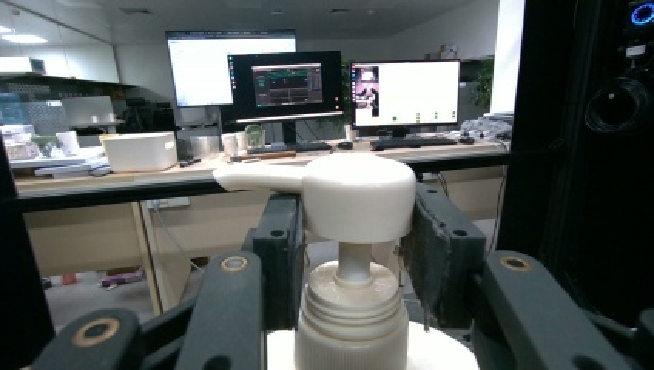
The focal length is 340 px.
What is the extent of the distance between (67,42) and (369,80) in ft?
17.035

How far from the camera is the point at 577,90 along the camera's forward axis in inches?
43.68

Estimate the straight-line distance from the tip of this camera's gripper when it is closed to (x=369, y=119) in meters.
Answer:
1.716

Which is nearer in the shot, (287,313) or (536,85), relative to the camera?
(287,313)

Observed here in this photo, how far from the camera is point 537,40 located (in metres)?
1.107

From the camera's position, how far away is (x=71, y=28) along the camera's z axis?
15.647ft

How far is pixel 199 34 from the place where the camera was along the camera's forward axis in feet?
11.567

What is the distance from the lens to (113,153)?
1.377 meters

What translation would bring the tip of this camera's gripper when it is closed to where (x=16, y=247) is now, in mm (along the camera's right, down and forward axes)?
(-789, 148, 720)

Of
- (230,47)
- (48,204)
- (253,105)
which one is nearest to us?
(48,204)

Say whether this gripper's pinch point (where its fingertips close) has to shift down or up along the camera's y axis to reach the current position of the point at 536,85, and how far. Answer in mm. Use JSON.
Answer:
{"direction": "up", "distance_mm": 355}

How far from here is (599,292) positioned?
1.231 meters

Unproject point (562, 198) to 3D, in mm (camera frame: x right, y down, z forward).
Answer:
(860, 46, 1213)

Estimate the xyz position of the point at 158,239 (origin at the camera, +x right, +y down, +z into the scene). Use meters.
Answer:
(-0.739, 0.238, 1.459)

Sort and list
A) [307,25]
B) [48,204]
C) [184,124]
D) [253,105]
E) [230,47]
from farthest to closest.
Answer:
1. [307,25]
2. [184,124]
3. [230,47]
4. [253,105]
5. [48,204]

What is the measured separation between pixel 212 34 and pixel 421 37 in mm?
3821

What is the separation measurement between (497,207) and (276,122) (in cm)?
124.1

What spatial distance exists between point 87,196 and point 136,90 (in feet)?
17.493

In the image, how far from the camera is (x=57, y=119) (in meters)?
3.688

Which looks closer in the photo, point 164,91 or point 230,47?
point 230,47

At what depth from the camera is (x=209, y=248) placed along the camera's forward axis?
1.520 metres

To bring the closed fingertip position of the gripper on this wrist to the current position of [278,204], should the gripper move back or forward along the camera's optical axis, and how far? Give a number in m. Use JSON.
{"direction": "back", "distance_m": 0.019}

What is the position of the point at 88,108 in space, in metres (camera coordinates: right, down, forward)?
(-2.660, -0.859, 3.705)

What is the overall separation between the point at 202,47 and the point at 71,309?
2799 millimetres

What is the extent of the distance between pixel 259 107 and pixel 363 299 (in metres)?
1.741

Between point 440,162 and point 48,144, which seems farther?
point 48,144

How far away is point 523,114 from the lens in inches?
46.71
